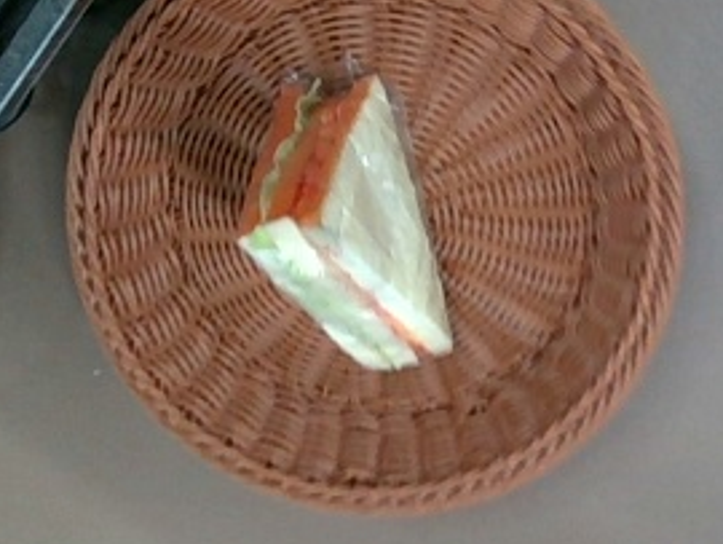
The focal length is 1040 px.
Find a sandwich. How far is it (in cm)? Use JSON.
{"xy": [344, 223], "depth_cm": 42.7}
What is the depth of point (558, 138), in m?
0.517
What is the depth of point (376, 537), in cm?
59.2
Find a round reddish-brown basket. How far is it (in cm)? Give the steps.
Location: (590, 322)
Edge pixels: (90, 89), (660, 329)
Size in the image = √((660 - 90)² + (329 - 89)²) = 618 px
Actual size ≈ 29.0 cm
Distance = focal length × actual size / size in the image = 1040 × 29.0 / 618 = 48.8 cm
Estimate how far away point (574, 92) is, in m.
0.502
